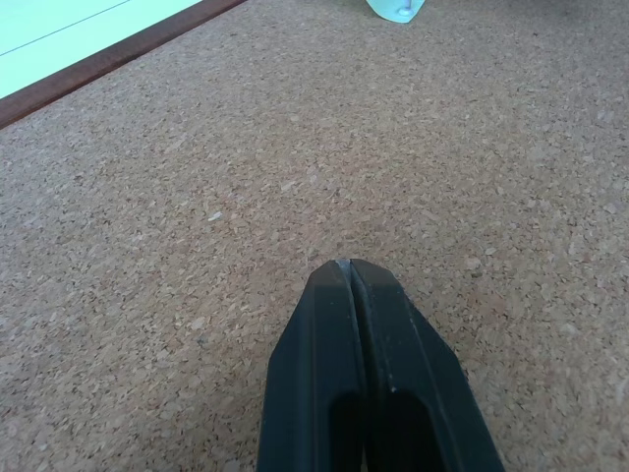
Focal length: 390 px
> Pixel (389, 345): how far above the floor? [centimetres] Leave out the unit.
3.0
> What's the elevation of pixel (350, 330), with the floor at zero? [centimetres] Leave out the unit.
2.7
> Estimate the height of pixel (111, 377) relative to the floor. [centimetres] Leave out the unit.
0.0
